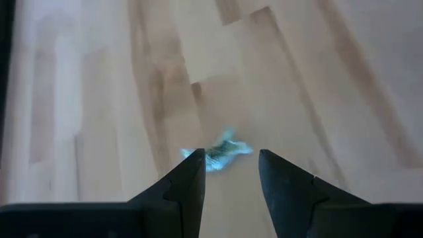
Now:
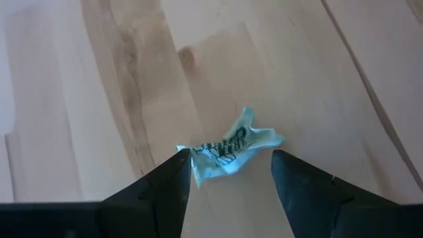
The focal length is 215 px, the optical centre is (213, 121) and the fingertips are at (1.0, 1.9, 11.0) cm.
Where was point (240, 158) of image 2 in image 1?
[224, 160]
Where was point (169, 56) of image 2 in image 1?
[185, 87]
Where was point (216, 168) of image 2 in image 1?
[208, 166]
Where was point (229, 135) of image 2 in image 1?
[216, 144]
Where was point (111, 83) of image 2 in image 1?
[146, 103]
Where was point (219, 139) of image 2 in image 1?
[210, 146]
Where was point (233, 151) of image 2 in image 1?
[218, 155]
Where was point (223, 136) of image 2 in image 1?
[212, 144]
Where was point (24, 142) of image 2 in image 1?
[85, 143]
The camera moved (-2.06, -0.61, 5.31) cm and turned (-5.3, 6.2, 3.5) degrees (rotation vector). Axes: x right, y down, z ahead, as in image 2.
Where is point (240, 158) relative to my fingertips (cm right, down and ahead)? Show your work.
Same point in image 1: (224, 160)
Lens distortion: small
Without the rotation = (224, 160) rotated by (5.3, -6.2, -3.5) degrees = (202, 140)
Shift in x = 202 - 240 = -38 px
Pixels from centre = 202 - 213 = -11 px
Depth = (focal length × move right - pixels from centre × move ahead) / shift = (215 × (-2.06) - (-11) × 5.31) / (-38) = (-442.9 - (-58.41)) / (-38) = -384.49 / (-38) = 10.1 cm
Right of the camera = (x - centre x) × depth / focal length = (240 - 213) × 10.1 / 215 = 1.3 cm
Down from the camera = (y - centre y) × depth / focal length = (158 - 121) × 10.1 / 215 = 1.7 cm
From the fingertips = (right, down, depth) - fingertips = (1.3, 1.7, 10.1) - (1.0, 1.9, 11.0) = (0.3, -0.2, -0.9) cm
Between the fingers? yes
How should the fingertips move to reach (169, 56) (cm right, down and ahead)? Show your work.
Same point in image 1: (185, 87)
Lens distortion: small
Without the rotation = (185, 87) rotated by (5.3, -6.2, -3.5) degrees = (157, 68)
Shift in x = 157 - 169 = -12 px
Pixels from centre = 157 - 213 = -56 px
Depth = (focal length × move right - pixels from centre × move ahead) / shift = (215 × (-2.06) - (-56) × 5.31) / (-12) = (-442.9 - (-297.36)) / (-12) = -145.54 / (-12) = 12.1 cm
Right of the camera = (x - centre x) × depth / focal length = (169 - 213) × 12.1 / 215 = -2.5 cm
Down from the camera = (y - centre y) × depth / focal length = (56 - 121) × 12.1 / 215 = -3.7 cm
From the fingertips = (right, down, depth) - fingertips = (-2.5, -3.7, 12.1) - (1.0, 1.9, 11.0) = (-3.5, -5.6, 1.1) cm
Between the fingers? no
